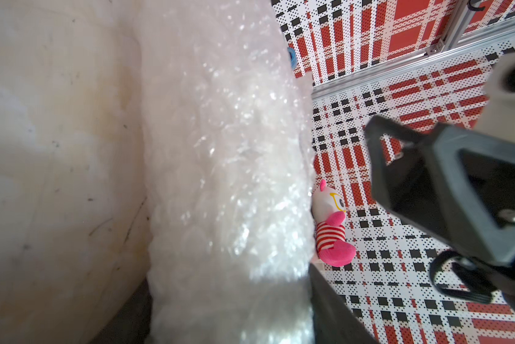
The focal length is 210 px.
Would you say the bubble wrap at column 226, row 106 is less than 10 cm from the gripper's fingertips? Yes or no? yes
